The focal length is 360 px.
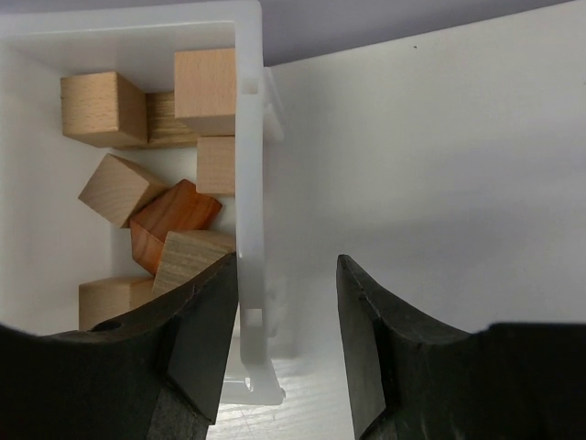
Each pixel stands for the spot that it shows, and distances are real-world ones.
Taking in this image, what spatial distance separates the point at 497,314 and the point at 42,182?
9.78 inches

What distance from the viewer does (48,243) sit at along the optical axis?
175 mm

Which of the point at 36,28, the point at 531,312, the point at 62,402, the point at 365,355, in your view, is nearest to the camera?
the point at 62,402

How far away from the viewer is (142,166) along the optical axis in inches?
8.52

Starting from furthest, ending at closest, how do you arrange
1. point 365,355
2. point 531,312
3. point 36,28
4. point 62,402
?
point 531,312 → point 36,28 → point 365,355 → point 62,402

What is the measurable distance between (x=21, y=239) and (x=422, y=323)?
0.17 metres

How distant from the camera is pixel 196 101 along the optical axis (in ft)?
0.52

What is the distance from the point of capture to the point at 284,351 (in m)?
0.21

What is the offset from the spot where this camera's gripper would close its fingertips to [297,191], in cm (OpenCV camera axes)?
(0.3, -3.4, 6.3)

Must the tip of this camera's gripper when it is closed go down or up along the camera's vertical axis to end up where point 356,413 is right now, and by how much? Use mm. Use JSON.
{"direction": "down", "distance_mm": 33}

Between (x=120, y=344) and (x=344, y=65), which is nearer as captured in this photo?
(x=120, y=344)

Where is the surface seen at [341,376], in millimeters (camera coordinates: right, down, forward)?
(24, 91, 208)

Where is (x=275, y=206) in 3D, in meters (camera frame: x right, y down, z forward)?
(-0.015, -0.007, 0.213)

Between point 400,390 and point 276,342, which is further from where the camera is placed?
point 276,342

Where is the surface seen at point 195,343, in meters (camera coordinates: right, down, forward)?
(-0.027, 0.032, 0.092)

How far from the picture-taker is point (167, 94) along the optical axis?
20.1 centimetres

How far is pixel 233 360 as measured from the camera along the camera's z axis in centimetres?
16.1

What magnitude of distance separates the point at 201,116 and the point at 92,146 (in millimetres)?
82

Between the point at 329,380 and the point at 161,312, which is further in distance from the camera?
the point at 329,380

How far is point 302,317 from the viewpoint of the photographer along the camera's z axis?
209 millimetres

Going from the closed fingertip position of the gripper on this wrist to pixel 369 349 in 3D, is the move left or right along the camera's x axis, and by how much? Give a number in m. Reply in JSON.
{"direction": "right", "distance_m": 0.020}

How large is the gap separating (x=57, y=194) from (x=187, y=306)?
0.14 metres

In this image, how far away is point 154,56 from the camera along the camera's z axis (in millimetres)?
164

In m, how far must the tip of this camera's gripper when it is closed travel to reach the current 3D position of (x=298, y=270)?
0.06

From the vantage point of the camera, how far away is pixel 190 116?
0.16m

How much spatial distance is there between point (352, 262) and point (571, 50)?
188 millimetres

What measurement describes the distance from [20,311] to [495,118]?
0.853 feet
